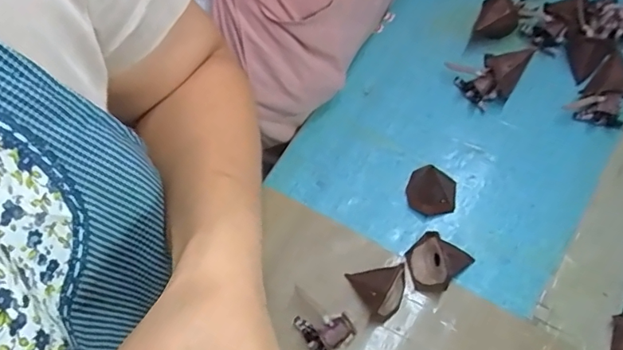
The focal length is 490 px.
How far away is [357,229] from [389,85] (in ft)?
0.758

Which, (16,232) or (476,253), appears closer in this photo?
(16,232)

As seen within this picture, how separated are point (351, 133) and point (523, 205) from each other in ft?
0.802

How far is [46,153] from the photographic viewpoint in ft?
0.627

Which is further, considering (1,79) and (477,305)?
(477,305)

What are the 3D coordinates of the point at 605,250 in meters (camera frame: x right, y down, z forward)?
(0.362, 0.093, 0.596)

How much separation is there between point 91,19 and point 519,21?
68.3cm

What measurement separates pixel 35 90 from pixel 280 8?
36.6cm

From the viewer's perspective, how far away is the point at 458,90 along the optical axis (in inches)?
27.58

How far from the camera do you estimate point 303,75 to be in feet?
1.909

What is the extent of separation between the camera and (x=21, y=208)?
0.178 meters

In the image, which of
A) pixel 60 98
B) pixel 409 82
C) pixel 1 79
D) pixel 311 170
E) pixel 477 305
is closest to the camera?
pixel 1 79

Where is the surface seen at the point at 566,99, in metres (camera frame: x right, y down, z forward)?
(0.359, -0.107, 0.685)

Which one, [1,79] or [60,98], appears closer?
[1,79]

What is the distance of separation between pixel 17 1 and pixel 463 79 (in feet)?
2.035

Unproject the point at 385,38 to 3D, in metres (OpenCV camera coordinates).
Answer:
(0.118, -0.218, 0.776)

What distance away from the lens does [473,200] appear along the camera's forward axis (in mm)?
630

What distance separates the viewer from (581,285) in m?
0.562

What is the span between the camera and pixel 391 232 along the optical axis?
1.986ft

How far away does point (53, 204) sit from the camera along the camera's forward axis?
0.194 metres

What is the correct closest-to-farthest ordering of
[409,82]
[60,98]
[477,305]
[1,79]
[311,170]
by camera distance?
[1,79] → [60,98] → [477,305] → [311,170] → [409,82]

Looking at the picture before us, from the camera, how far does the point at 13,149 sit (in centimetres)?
17.7

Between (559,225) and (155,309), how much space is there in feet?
1.845
